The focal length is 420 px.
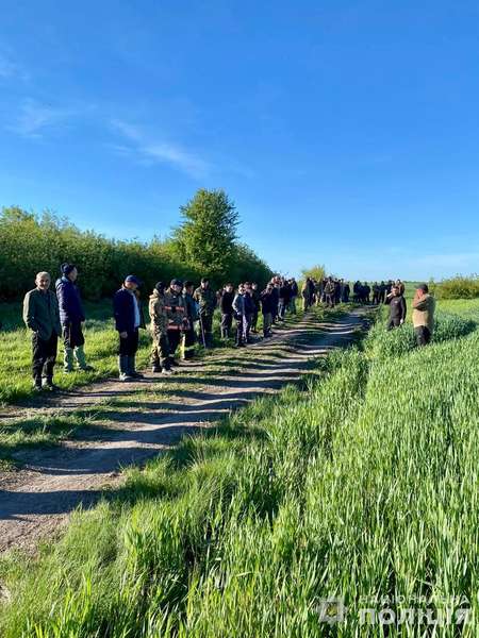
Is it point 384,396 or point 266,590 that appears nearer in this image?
point 266,590

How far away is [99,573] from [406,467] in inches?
81.5

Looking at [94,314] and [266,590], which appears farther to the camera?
[94,314]

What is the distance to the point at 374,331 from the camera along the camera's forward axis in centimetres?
1405

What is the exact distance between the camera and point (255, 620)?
166 centimetres

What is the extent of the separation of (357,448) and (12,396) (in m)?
5.18

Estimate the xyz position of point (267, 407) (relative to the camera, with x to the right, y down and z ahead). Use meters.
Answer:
(0.40, 1.25, 5.86)

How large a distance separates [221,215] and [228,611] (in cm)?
3175

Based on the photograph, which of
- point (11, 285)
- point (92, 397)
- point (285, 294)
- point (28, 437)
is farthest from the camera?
point (285, 294)

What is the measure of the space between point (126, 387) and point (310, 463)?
15.1 ft

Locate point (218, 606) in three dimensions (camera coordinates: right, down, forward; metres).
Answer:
(-0.09, 1.19, 1.72)

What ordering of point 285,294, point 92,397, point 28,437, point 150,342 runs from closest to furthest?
point 28,437, point 92,397, point 150,342, point 285,294

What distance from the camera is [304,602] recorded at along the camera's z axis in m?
1.64

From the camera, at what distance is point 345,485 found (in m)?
2.71

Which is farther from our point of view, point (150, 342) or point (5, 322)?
point (5, 322)

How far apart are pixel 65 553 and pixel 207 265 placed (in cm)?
2849

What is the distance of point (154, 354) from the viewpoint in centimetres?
886

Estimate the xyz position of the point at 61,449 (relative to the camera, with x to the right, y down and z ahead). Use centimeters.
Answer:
(-194, 142, 455)

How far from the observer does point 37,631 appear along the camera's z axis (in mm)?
1592

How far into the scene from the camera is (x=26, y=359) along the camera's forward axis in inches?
342

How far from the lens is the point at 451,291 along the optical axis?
49.7 metres

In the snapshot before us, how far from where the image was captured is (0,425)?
199 inches

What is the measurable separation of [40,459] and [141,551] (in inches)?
101
